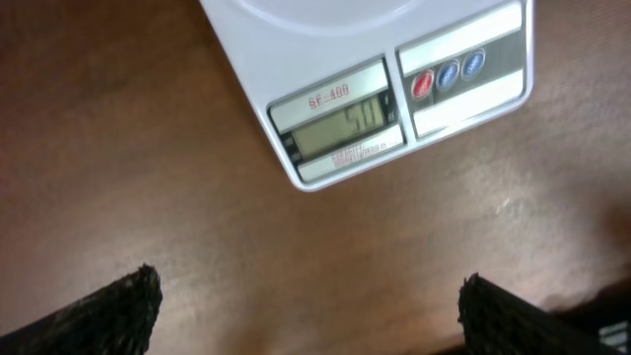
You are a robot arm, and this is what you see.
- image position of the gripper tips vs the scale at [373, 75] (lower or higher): Lower.
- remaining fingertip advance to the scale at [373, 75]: 106 mm.
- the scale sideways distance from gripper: 31 mm to the right.
